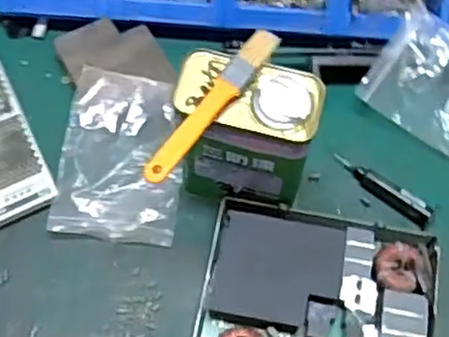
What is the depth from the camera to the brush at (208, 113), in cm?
54.0
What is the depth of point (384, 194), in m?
0.70
